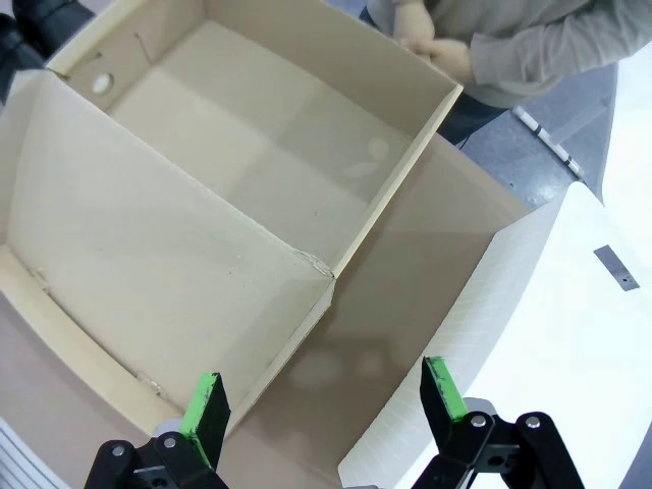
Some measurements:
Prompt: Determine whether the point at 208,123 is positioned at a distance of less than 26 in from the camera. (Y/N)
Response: Y.

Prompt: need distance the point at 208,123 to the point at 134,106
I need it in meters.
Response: 0.092 m.

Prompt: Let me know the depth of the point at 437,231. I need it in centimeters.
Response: 34.6 cm.

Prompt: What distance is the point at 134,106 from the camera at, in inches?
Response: 13.9 in.

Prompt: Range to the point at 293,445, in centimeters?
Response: 32.2 cm.

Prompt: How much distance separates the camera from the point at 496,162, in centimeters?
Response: 119.2 cm.

